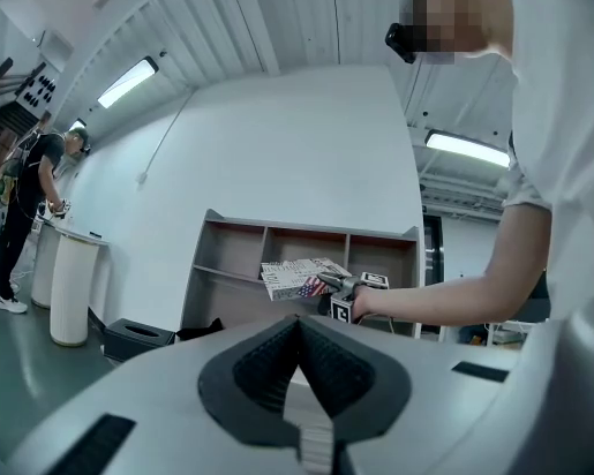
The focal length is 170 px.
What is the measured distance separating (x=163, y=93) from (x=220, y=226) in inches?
93.64

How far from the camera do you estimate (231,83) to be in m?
1.333

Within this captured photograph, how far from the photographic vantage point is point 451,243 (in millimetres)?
2929

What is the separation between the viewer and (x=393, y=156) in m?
0.812

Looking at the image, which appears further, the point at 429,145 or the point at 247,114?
the point at 429,145

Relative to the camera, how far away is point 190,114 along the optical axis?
1.305 m

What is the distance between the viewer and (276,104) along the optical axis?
108.3cm

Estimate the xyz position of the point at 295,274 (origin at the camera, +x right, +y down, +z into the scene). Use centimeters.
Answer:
(-0.3, 10.9, 49.9)

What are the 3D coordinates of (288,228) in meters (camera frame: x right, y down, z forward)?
(-0.031, -0.033, 0.664)

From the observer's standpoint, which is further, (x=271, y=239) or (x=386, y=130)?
(x=386, y=130)

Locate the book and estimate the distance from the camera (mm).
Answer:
(293, 274), 499 mm

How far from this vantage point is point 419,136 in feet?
5.421

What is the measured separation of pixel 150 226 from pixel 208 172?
1.899 ft

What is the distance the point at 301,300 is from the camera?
70.2 cm

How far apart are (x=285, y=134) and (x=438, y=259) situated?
376.1 cm

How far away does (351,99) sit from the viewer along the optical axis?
0.973 m

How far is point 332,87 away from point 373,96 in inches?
12.52

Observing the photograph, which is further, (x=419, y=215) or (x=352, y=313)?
(x=419, y=215)
